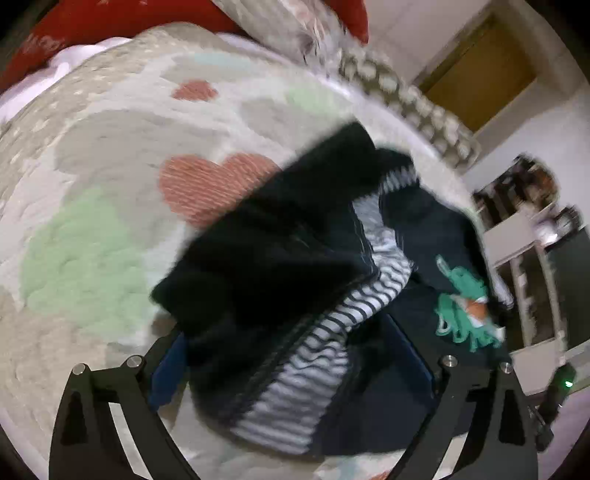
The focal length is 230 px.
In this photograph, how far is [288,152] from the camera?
18.7cm

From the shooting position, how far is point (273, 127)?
193 millimetres

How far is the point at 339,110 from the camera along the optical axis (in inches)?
10.98

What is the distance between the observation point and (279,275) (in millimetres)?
105

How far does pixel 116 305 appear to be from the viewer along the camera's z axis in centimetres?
8.7

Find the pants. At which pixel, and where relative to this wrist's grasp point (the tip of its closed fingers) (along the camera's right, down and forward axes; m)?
(295, 280), offset (0.002, -0.020, -0.024)

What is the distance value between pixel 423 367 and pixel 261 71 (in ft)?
1.15

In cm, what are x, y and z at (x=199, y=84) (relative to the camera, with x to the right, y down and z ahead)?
(-9.9, -17.5, 18.0)

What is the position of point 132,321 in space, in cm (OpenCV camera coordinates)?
(-7.9, 3.6, 8.8)

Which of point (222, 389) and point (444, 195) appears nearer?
point (222, 389)

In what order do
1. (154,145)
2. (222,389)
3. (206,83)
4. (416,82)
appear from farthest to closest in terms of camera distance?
1. (416,82)
2. (206,83)
3. (154,145)
4. (222,389)

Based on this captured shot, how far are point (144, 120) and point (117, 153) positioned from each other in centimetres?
4.3

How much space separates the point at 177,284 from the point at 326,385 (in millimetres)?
87

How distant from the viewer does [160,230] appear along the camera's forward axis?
114mm

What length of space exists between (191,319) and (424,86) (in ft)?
8.95

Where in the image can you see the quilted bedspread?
(92, 229)

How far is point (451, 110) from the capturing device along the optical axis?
174.1 centimetres

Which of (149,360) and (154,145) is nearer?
(149,360)

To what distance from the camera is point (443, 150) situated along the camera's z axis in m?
0.43
